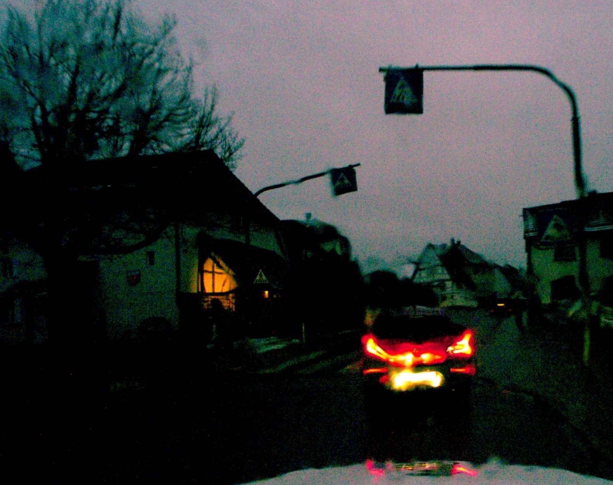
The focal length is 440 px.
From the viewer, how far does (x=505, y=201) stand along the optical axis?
8.47m

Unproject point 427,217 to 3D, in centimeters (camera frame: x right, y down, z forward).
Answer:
(174, -37, 626)

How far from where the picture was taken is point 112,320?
79.2 ft

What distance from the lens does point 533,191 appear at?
8268 mm

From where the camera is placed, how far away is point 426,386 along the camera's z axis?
19.2 ft

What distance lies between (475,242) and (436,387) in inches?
147

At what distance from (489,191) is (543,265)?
25747 mm

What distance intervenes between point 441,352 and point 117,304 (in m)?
21.0

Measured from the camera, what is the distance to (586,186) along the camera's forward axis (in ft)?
25.7

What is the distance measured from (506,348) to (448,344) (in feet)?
22.9

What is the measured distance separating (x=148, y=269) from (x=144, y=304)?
1.64m

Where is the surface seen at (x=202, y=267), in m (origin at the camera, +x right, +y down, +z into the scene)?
(-4.90, 1.32, 24.43)

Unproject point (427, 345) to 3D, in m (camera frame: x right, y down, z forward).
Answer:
(1.71, 1.43, 6.04)

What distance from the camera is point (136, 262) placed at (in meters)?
24.0

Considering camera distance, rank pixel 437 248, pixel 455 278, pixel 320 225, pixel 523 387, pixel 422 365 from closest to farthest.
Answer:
1. pixel 422 365
2. pixel 523 387
3. pixel 320 225
4. pixel 455 278
5. pixel 437 248

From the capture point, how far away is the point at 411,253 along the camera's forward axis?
20.3 ft

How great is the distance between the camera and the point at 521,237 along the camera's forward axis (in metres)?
8.36

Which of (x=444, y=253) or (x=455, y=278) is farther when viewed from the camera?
(x=444, y=253)

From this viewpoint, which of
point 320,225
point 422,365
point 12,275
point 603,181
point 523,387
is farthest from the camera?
point 320,225

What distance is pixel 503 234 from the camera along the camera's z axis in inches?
335

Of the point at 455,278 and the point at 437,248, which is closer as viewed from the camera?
the point at 455,278

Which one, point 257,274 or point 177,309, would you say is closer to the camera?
point 257,274

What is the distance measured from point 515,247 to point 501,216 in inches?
26.8
